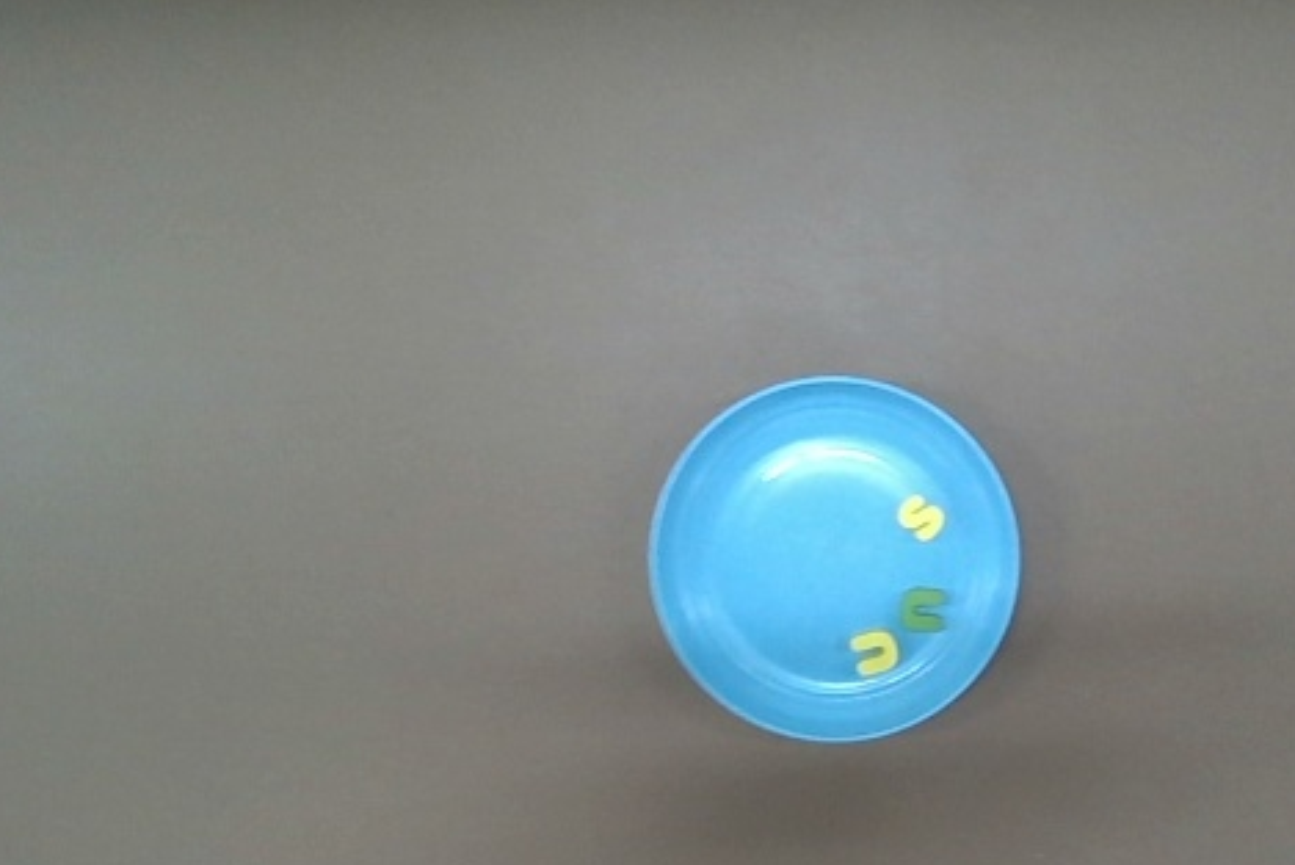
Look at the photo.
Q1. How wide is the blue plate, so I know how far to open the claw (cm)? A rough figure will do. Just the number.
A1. 20

